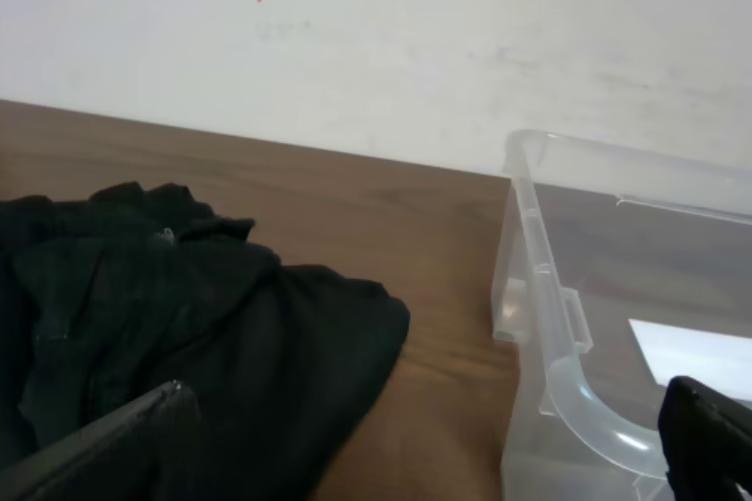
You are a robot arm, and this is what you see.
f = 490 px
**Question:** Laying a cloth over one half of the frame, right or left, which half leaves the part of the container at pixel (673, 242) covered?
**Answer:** right

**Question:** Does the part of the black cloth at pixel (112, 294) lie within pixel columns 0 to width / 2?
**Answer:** yes

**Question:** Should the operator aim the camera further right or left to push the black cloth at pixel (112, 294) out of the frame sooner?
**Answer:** right

